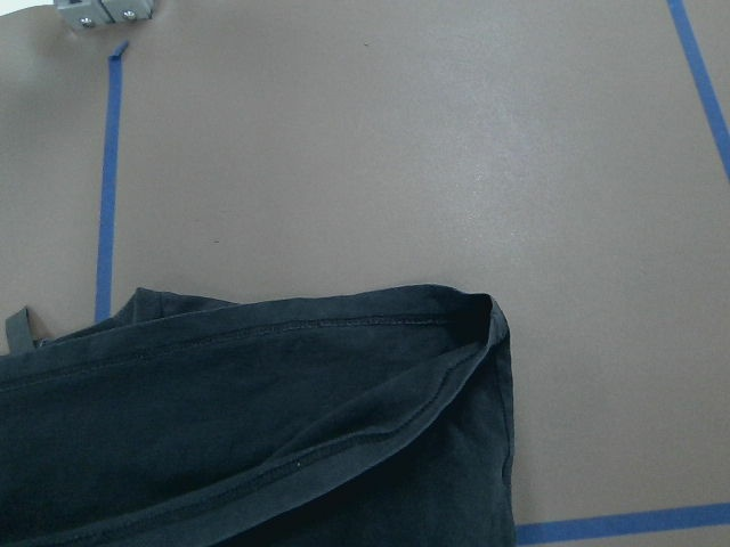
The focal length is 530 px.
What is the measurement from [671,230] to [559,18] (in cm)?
16.9

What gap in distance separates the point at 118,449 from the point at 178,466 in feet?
0.124

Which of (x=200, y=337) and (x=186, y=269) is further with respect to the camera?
(x=186, y=269)

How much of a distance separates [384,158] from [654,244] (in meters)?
0.173

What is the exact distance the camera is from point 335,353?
308 mm

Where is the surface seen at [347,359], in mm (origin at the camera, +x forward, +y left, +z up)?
(307, 11, -51)

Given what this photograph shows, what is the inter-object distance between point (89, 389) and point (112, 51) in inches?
9.87

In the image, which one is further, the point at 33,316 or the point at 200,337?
the point at 33,316

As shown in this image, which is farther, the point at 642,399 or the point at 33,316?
the point at 33,316

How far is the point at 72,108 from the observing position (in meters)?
0.384

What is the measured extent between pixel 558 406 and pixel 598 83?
21.4 cm

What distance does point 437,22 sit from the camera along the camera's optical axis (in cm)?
37.8

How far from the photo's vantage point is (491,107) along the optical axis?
352 mm

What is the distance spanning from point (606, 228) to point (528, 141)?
7.4 centimetres

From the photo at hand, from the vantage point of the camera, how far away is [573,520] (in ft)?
0.894

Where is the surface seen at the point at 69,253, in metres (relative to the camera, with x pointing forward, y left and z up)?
(0.348, 0.197, 0.012)

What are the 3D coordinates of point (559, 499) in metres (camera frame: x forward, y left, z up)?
(0.276, -0.101, -0.120)

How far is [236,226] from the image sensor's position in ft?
1.125

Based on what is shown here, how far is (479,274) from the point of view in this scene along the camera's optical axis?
319 millimetres

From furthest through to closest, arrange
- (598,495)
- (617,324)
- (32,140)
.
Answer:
(32,140) → (617,324) → (598,495)

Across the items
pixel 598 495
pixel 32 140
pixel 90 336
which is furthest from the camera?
pixel 32 140

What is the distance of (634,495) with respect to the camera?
27.3cm

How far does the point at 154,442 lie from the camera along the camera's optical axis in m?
0.302
